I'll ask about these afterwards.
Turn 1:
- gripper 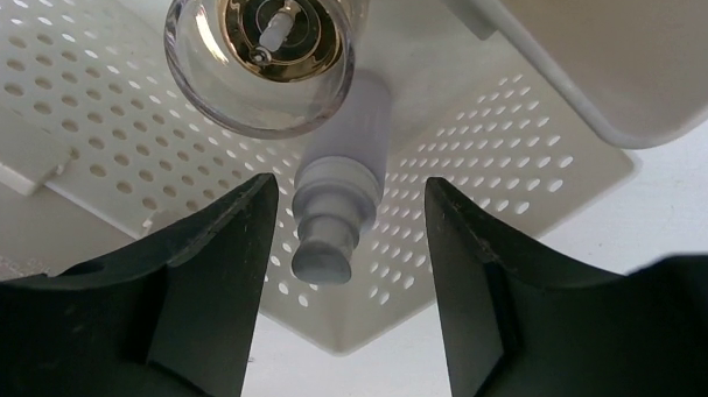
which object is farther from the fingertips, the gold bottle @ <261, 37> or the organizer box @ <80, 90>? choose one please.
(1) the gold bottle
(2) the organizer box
2
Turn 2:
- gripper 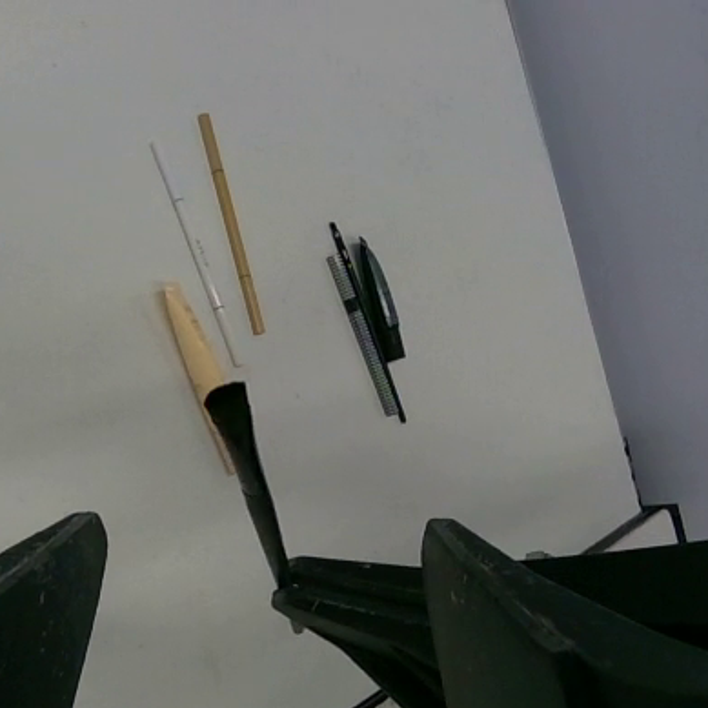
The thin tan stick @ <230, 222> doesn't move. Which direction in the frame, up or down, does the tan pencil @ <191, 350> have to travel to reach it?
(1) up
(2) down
1
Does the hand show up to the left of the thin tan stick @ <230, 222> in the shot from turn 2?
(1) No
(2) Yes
1
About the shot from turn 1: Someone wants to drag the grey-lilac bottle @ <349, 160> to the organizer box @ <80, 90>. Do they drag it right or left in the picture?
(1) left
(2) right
1
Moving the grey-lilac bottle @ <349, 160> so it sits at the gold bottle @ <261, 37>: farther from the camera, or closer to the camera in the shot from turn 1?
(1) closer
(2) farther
1
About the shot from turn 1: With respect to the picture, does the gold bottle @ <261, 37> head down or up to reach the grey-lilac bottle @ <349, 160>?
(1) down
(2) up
1
